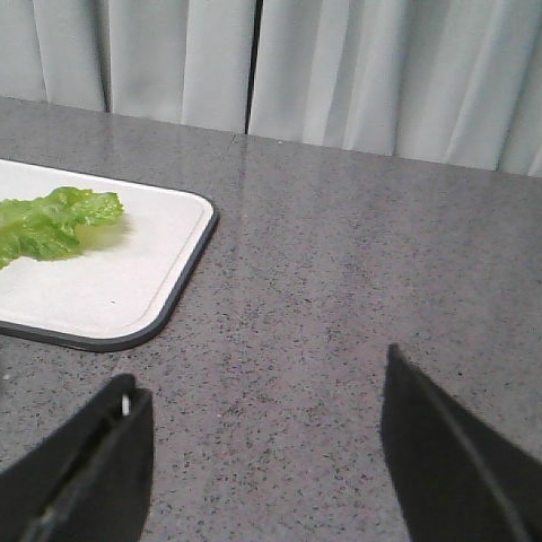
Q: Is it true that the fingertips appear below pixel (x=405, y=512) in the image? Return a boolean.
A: false
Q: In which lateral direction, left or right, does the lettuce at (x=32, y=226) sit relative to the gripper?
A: left
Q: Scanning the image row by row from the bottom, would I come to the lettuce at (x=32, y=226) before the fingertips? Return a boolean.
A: false
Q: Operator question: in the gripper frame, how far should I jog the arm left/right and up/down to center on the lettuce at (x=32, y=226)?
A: 19.3 cm left and 6.9 cm down
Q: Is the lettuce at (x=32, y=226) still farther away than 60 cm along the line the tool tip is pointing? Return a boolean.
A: false
